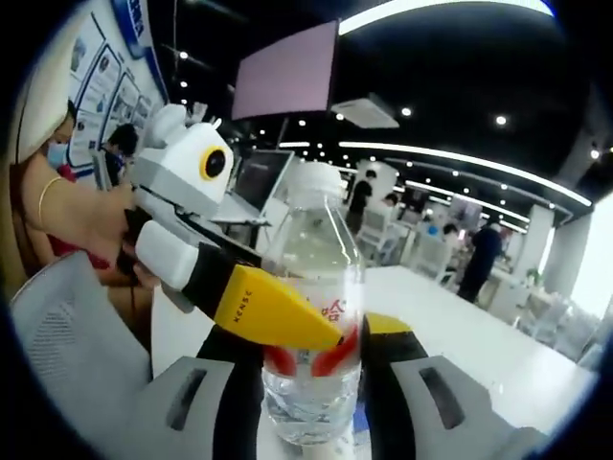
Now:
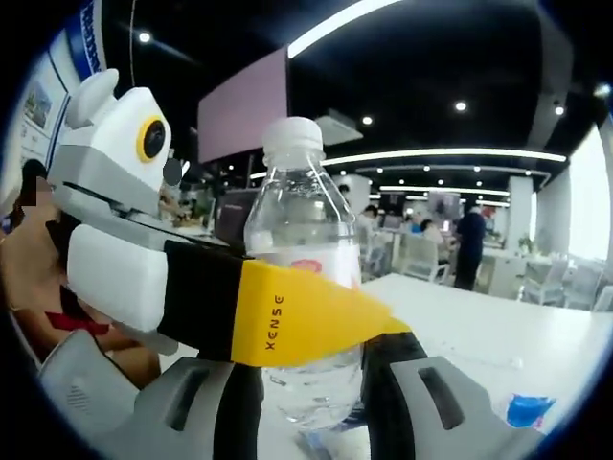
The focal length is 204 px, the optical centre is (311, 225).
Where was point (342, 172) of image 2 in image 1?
[372, 157]
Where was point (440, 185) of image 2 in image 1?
[464, 193]
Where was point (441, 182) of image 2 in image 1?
[466, 191]
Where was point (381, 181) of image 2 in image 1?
[408, 175]
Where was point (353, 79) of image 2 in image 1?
[400, 68]
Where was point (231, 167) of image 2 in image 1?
[262, 132]
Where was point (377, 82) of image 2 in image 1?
[423, 77]
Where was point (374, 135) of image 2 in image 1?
[410, 128]
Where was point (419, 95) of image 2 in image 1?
[462, 99]
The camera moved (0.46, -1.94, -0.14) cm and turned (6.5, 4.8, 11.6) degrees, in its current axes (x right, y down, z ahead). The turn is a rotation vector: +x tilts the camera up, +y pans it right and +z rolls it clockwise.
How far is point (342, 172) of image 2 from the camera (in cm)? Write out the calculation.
Same point in image 1: (372, 157)
Lens distortion: small
Corrected for the turn = (372, 157) rotated by (-6.5, -4.8, -11.6) degrees = (340, 174)
Parallax in x = 340 − 342 = -2 px, too small to triangulate
Depth by eye ≈ 601.3 cm
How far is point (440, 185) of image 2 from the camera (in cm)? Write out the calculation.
Same point in image 1: (464, 193)
Lens distortion: too large to triangulate
Depth by eye ≈ 536.3 cm
